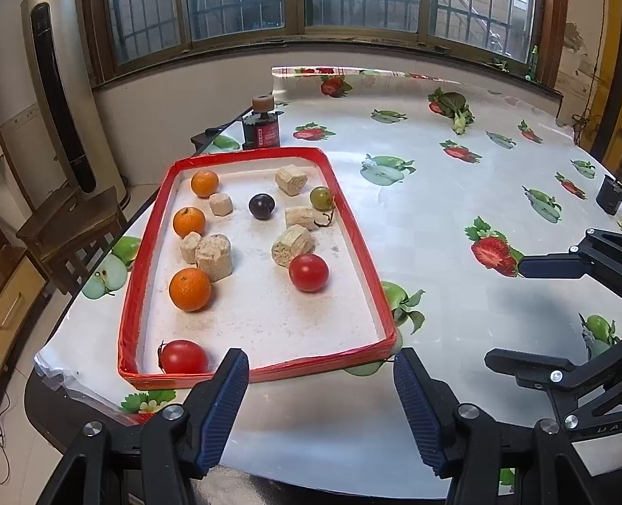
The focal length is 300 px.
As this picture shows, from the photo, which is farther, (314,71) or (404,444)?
(314,71)

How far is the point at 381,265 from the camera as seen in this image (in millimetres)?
273

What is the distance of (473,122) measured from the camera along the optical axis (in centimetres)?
59.5

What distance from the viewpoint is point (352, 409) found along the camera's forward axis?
7.01 inches

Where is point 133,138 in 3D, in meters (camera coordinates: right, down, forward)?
(-1.204, -0.804, 1.646)

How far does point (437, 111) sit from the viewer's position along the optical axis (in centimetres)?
61.7

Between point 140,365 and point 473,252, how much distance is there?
335 mm

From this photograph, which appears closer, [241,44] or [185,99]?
[241,44]

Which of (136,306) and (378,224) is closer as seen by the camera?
(136,306)

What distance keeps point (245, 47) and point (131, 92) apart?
81.6cm

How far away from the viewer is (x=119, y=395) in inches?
6.86

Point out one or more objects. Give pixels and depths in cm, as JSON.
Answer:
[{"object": "red tray", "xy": [137, 272], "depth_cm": 23.2}, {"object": "green grape", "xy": [322, 197], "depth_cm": 31.7}, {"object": "dark plum", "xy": [262, 206], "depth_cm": 30.6}, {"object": "small tomato", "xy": [183, 357], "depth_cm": 17.8}, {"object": "round tomato", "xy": [309, 273], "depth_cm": 23.3}]

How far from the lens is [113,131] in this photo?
5.257 ft

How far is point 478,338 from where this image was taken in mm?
211

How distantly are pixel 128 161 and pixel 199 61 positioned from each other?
0.950 m

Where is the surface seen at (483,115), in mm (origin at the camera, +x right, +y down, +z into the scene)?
(432, -361, 601)

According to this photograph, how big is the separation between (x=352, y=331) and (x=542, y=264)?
0.515 feet

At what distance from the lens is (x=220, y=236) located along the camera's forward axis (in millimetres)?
260
